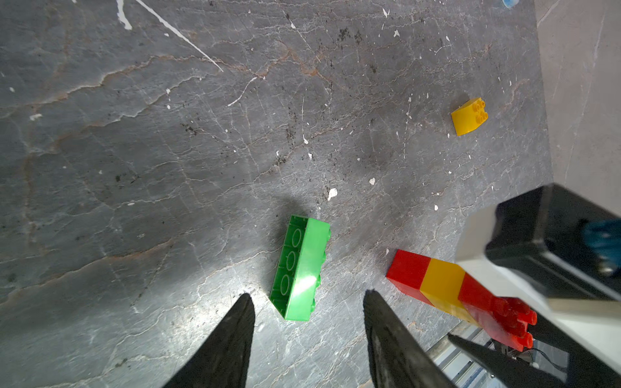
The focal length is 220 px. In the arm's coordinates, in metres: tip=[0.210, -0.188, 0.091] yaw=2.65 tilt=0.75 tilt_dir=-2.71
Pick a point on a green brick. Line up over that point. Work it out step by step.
Green brick: pixel (301, 268)
Going straight down, the gripper lands at: (259, 267)
Gap right in the image: about 0.020 m
Gap up in the image: about 0.004 m
Image right, in the arm's axes = (cos(yaw), sin(yaw)) = (cos(2.65), sin(2.65)) = (-0.882, 0.472)
Image up, in the arm's axes = (-sin(yaw), cos(yaw)) = (-0.472, -0.882)
Move = gap right * image right + gap up * image up = 0.020 * (-0.882, 0.472) + 0.004 * (-0.472, -0.882) = (-0.020, 0.006) m
Target = tip + move = (0.210, -0.188) + (-0.020, 0.006) = (0.190, -0.182) m
Length of the move = sqrt((-0.020)^2 + 0.006^2) = 0.021 m
Lined up already (within 0.02 m)? 0.021 >= 0.02, so no
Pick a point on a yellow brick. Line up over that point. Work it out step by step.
Yellow brick: pixel (468, 115)
Going straight down, the gripper lands at: (259, 267)
Gap right in the image: about 0.274 m
Gap up in the image: about 0.156 m
Image right, in the arm's axes = (cos(yaw), sin(yaw)) = (cos(2.65), sin(2.65)) = (-0.882, 0.472)
Image up, in the arm's axes = (-sin(yaw), cos(yaw)) = (-0.472, -0.882)
Move = gap right * image right + gap up * image up = 0.274 * (-0.882, 0.472) + 0.156 * (-0.472, -0.882) = (-0.315, -0.008) m
Target = tip + move = (0.210, -0.188) + (-0.315, -0.008) = (-0.105, -0.196) m
Length of the move = sqrt((-0.315)^2 + (-0.008)^2) = 0.315 m
Lined up already (within 0.02 m)? 0.315 >= 0.02, so no
